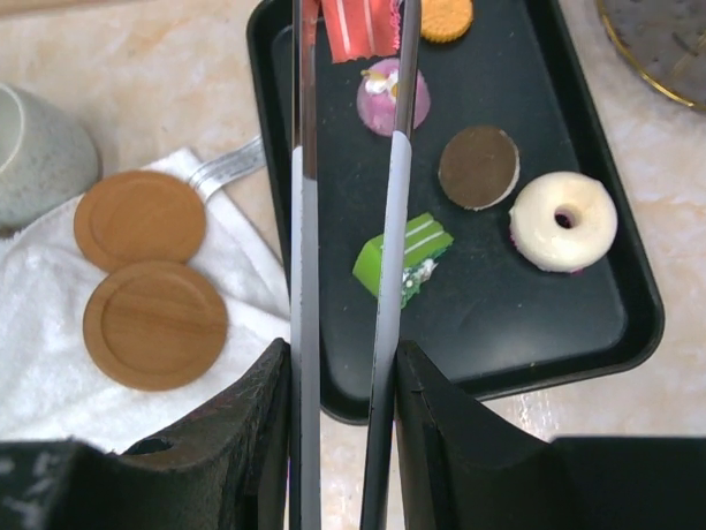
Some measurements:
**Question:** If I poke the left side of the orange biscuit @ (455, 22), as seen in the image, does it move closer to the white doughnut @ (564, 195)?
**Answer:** yes

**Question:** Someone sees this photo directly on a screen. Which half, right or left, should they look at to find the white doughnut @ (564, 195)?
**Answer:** right

